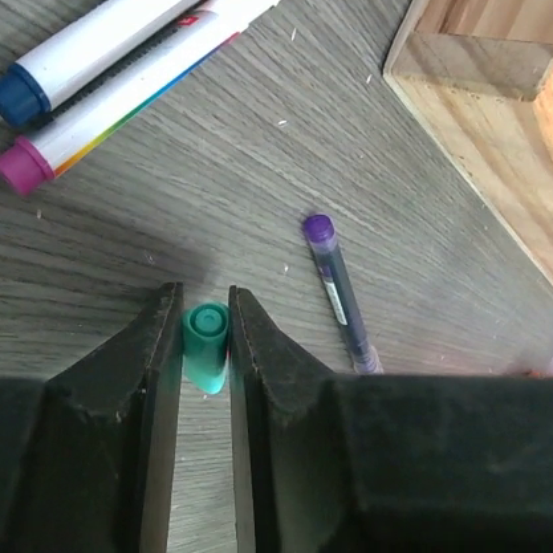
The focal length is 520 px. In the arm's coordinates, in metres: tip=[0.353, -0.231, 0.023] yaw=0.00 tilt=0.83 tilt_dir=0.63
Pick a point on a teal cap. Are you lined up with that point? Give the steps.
Teal cap: at (204, 321)
Spot straight below the gripper: (186, 286)
Offset right in the picture ≈ -0.010 m (as if seen from straight overhead; perspective puts the point's pixel right of the landing spot)
Offset up in the picture ≈ 0.002 m
Picture right, in the arm's axes = (cos(yaw), sin(yaw)) = (cos(0.00), sin(0.00)) = (1.000, 0.000)
Picture up, in the arm's axes = (-sin(yaw), cos(yaw)) = (0.000, 1.000)
Move = offset right × picture right + offset up × picture up = -0.010 × (1.000, 0.000) + 0.002 × (0.000, 1.000) = (-0.010, 0.002) m
New position = tip + move = (0.353, -0.231) + (-0.010, 0.002) = (0.343, -0.229) m
Length of the move = √((-0.010)² + 0.002²) = 0.010 m
Lined up (within 0.02 m)? 0.010 < 0.02, so yes
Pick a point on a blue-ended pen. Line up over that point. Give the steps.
Blue-ended pen: at (320, 231)
Spot straight below the gripper: (186, 286)
Offset right in the picture ≈ 0.052 m
Offset up in the picture ≈ 0.006 m
Picture right, in the arm's axes = (cos(yaw), sin(yaw)) = (cos(0.00), sin(0.00)) = (1.000, 0.000)
Picture up, in the arm's axes = (-sin(yaw), cos(yaw)) = (0.000, 1.000)
Move = offset right × picture right + offset up × picture up = 0.052 × (1.000, 0.000) + 0.006 × (0.000, 1.000) = (0.052, 0.006) m
New position = tip + move = (0.353, -0.231) + (0.052, 0.006) = (0.405, -0.225) m
Length of the move = √(0.052² + 0.006²) = 0.052 m
Lined up before moving (within 0.02 m)? 0.052 ≥ 0.02, so no
